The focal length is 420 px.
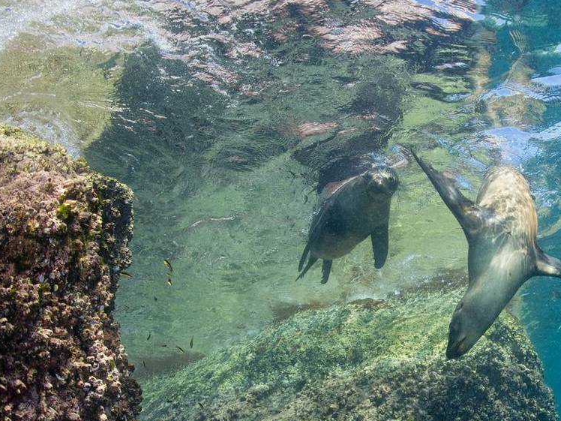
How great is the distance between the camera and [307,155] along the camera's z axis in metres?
11.3

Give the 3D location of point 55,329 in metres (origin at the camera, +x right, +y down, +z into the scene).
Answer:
(-1.35, 0.72, 2.51)

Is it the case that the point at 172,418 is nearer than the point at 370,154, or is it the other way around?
the point at 172,418

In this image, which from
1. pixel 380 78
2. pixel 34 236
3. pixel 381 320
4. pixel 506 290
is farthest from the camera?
pixel 381 320

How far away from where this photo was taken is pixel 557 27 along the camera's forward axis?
8267mm

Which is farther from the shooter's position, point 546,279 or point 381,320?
point 546,279

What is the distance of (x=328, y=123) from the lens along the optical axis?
33.6 feet

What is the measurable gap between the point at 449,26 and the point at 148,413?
460 inches

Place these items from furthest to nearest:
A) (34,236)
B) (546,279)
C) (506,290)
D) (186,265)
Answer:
(546,279) > (186,265) > (506,290) > (34,236)

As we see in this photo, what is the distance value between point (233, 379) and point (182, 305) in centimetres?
1168

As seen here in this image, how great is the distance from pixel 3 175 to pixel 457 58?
27.9 feet

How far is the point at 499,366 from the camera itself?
7707 mm

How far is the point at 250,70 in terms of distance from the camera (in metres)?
8.58

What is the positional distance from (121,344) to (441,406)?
5693mm

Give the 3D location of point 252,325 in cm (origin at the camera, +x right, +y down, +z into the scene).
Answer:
(-163, 667, 2424)

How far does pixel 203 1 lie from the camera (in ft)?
23.5

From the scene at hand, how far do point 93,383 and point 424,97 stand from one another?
9.05m

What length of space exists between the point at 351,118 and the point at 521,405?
271 inches

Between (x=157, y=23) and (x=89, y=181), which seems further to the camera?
(x=157, y=23)

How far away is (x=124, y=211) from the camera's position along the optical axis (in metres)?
3.86

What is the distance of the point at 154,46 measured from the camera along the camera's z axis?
7.99 meters

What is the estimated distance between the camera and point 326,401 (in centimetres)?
744

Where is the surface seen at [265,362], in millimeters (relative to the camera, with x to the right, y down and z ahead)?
(-400, 3984, 10895)
